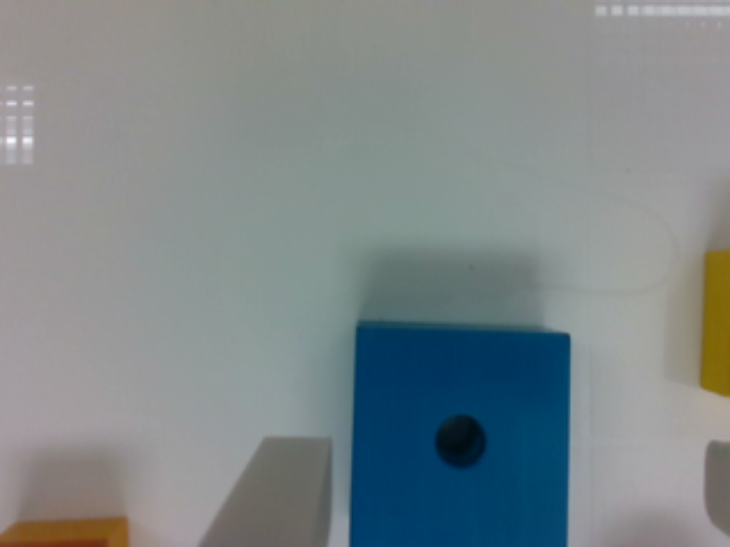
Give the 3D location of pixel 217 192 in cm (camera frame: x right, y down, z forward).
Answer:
(-5.3, -2.8, 25.0)

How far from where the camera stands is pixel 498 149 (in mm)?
253

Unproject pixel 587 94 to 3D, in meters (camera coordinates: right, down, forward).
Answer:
(0.080, -0.064, 0.254)

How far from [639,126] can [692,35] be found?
1.51 inches

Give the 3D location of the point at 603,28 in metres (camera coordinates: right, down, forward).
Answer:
(0.085, -0.088, 0.254)

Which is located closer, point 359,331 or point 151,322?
point 359,331

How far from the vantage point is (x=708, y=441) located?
0.253m

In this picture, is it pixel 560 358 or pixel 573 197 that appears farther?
pixel 573 197

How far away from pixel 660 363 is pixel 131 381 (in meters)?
0.189

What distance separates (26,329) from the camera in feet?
0.813

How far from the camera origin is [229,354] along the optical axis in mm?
249

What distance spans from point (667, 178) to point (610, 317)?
2.13 inches

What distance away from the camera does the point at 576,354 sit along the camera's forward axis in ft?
0.829

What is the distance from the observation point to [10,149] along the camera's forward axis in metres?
0.249

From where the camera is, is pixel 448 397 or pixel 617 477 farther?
pixel 617 477

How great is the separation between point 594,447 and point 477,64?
0.472 ft

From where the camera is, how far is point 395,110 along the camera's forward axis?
0.252 meters

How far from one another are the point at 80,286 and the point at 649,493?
0.705 feet

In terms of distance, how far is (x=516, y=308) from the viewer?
25.2 centimetres

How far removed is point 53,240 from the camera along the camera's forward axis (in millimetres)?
248

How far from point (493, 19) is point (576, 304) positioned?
10.7cm
